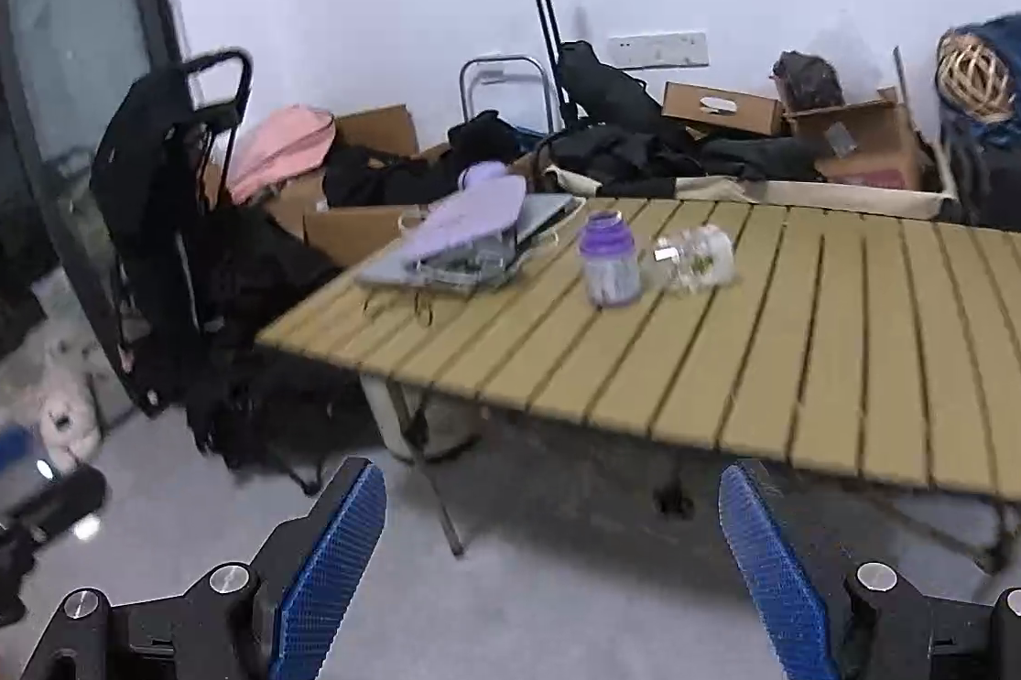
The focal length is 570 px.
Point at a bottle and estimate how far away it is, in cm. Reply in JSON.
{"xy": [609, 252], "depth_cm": 61.4}
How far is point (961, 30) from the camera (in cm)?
85.8
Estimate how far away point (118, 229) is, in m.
0.900
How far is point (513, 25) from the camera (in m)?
1.414
